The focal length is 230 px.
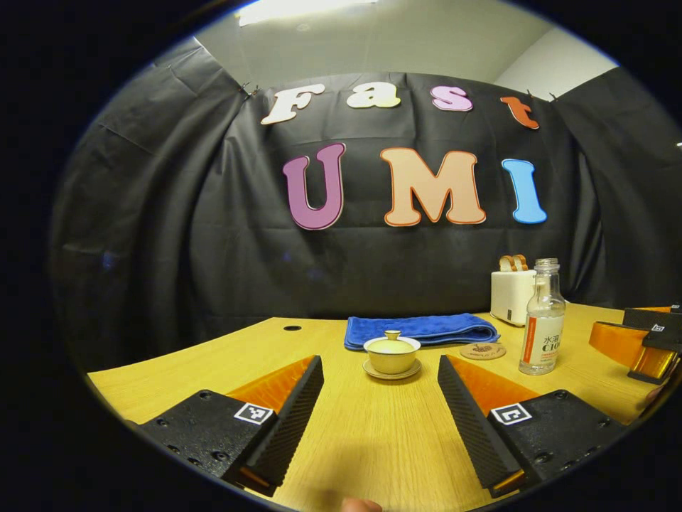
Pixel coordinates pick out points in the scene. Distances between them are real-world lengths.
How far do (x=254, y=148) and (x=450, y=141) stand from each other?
0.767 meters

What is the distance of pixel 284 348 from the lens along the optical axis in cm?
45.3

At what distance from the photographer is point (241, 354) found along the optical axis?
1.289 feet

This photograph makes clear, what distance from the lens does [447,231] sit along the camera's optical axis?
662 millimetres

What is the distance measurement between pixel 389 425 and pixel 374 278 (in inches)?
21.96

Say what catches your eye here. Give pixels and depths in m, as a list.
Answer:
- lidded teacup [392,353]: 0.276 m

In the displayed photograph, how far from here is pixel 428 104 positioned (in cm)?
68.4

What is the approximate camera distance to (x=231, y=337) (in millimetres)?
512

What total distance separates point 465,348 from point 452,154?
70.3 cm

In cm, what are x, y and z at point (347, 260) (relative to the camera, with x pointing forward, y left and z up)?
(72.6, -2.1, -1.7)

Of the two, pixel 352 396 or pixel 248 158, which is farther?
pixel 248 158

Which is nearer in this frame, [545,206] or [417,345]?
[417,345]

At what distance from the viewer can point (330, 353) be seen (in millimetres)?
414

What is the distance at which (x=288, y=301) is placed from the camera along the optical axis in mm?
769

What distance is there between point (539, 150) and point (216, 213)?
1325 mm

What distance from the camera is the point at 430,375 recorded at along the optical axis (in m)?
0.277

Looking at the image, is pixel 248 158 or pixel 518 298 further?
pixel 248 158

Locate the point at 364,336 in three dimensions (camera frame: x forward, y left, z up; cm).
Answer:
(45.8, -4.5, -19.4)
